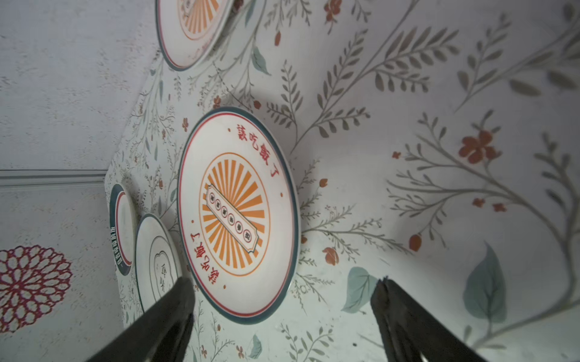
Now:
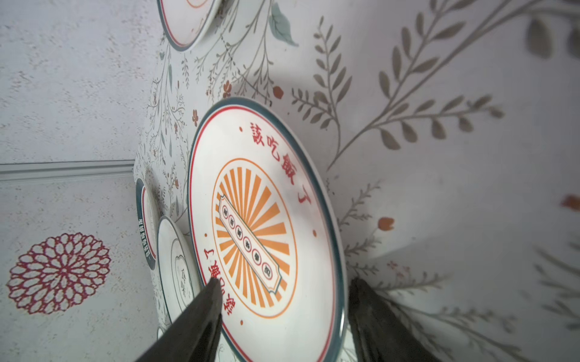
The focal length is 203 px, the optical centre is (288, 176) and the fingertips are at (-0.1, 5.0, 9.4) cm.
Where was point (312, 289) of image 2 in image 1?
[280, 236]
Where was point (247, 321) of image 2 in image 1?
[229, 284]
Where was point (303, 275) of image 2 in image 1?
[273, 229]
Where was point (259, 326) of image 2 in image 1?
[239, 283]
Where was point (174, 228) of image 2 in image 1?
[159, 223]
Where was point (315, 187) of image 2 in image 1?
[281, 161]
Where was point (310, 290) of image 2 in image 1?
[279, 238]
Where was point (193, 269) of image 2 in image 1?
[177, 257]
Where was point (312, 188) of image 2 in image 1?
[280, 164]
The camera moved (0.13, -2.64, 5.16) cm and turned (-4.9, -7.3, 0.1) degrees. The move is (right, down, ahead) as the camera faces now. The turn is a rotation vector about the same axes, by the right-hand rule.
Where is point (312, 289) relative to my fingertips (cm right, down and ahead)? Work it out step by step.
In image 1: (280, 236)
Lens distortion: small
Corrected for the turn = (280, 236) rotated by (4.9, 7.3, -0.1) degrees = (306, 218)
Shift in y = 218 - 289 = -71 px
Pixels from centre = 218 - 176 = 42 px
Depth = (focal length × move down - pixels from centre × move ahead) / shift = (203 × (-2.64) - 42 × 5.16) / (-71) = (-535.92 - 216.72) / (-71) = -752.64 / (-71) = 10.6 cm
Right of the camera ≈ 1.3 cm
Down from the camera ≈ 5.5 cm
Offset = (right, down, depth) - fingertips = (1.3, 5.5, 10.6) - (-0.1, 5.0, 9.4) = (1.4, 0.5, 1.2) cm
Between the fingers? maybe
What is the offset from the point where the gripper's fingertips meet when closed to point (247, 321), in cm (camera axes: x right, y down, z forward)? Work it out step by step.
In image 1: (229, 284)
Lens distortion: small
Corrected for the turn = (229, 284) rotated by (4.9, 7.3, -0.1) degrees = (258, 260)
Shift in y = 260 - 321 = -61 px
Pixels from centre = 260 - 176 = 84 px
Depth = (focal length × move down - pixels from centre × move ahead) / shift = (203 × (-2.64) - 84 × 5.16) / (-61) = (-535.92 - 433.44) / (-61) = -969.36 / (-61) = 15.9 cm
Right of the camera ≈ -3.2 cm
Down from the camera ≈ 10.7 cm
Offset = (right, down, depth) - fingertips = (-3.2, 10.7, 15.9) - (-0.1, 5.0, 9.4) = (-3.1, 5.7, 6.5) cm
Between the fingers? no
